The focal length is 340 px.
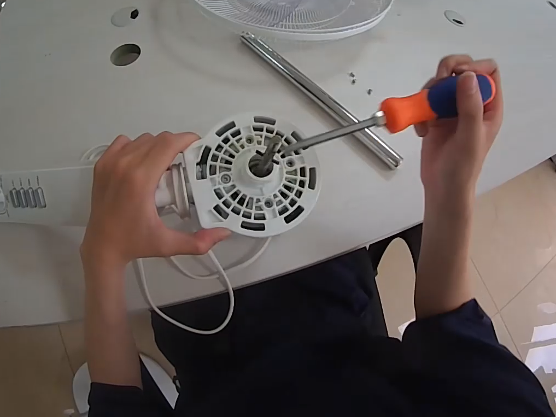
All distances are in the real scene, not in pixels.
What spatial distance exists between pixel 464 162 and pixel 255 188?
18.2cm

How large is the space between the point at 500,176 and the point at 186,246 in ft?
1.92

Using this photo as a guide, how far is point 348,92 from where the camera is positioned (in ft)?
1.75

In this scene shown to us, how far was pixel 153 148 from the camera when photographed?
27.4 centimetres

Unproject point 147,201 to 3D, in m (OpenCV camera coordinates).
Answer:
(-0.111, -0.002, 0.273)

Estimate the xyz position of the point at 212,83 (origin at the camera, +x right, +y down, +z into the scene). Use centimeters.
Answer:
(-11.1, -19.9, 51.5)

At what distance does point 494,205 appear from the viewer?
50.91 inches

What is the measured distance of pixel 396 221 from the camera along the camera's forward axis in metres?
0.48

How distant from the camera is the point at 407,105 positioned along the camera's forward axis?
223 mm

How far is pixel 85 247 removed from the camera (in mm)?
289

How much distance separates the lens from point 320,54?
1.840 feet

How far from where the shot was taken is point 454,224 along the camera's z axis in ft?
0.98

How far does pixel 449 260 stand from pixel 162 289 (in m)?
0.33

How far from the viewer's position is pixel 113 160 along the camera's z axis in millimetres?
273

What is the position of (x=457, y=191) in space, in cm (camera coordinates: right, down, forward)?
(16.0, -1.0, 27.1)
